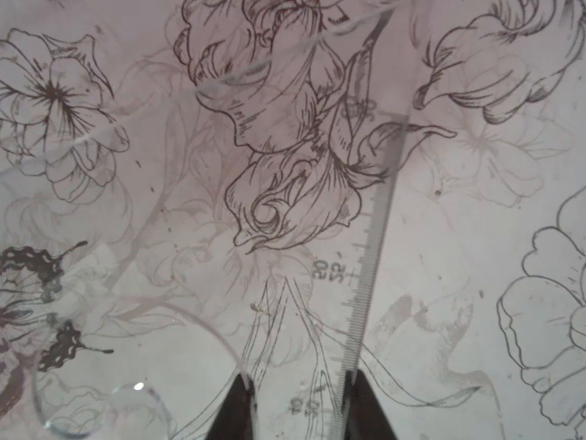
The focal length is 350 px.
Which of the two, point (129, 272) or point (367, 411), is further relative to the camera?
point (129, 272)

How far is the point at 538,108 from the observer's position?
0.130 m

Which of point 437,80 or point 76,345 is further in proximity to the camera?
point 76,345

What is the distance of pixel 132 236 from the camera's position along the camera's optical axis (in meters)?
0.146

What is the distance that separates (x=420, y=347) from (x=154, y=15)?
0.162 m

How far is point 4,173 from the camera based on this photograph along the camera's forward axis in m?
0.143

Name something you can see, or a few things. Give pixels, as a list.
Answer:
- clear triangular ruler (354, 274)

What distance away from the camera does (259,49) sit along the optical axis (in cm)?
13.0

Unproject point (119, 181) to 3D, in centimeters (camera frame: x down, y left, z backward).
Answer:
(-1.5, 6.9, -14.2)

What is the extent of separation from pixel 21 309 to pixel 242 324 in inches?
3.70

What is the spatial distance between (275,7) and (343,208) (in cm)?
7.5

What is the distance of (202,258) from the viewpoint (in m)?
0.147

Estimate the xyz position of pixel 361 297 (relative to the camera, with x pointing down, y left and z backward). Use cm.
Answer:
(2.9, -2.8, -14.8)

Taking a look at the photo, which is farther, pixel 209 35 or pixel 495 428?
pixel 495 428

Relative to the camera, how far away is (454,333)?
15.0 centimetres

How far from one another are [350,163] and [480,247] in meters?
0.061

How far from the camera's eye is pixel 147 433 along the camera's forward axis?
165 millimetres

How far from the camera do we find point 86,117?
13.7 cm
